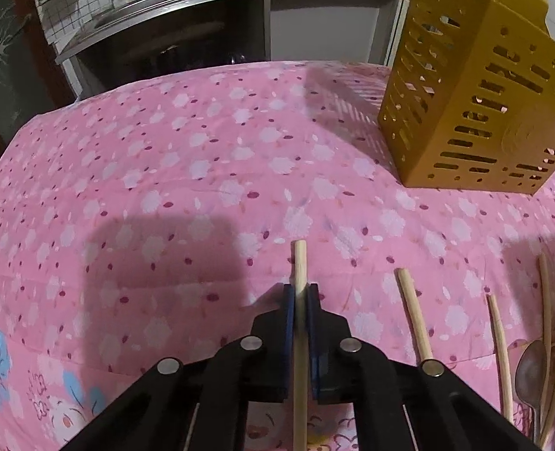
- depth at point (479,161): 13 cm
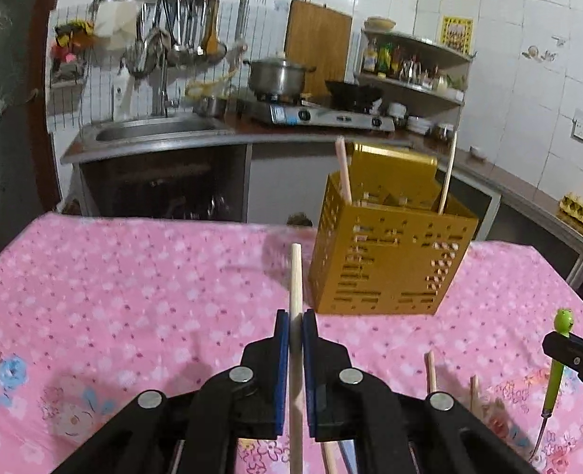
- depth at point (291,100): 117 cm
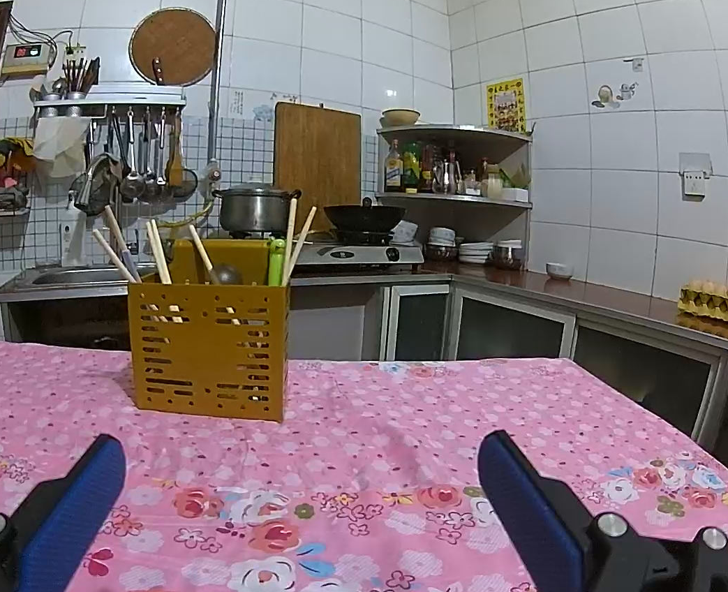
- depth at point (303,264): 135 cm
